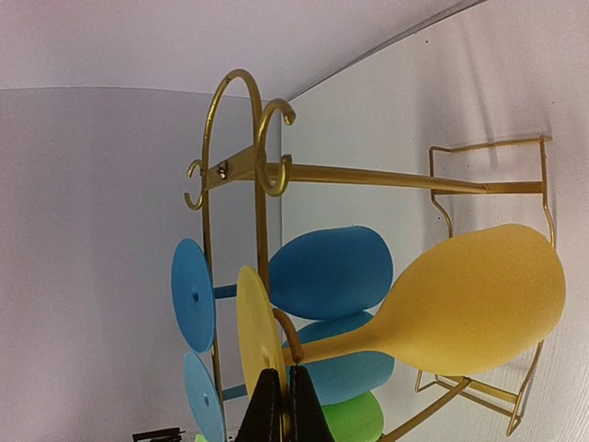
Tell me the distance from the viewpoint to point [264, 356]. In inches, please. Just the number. 4.1
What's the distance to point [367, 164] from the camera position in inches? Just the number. 21.2
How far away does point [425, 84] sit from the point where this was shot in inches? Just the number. 16.2
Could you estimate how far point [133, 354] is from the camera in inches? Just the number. 26.2
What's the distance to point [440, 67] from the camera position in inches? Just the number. 15.1
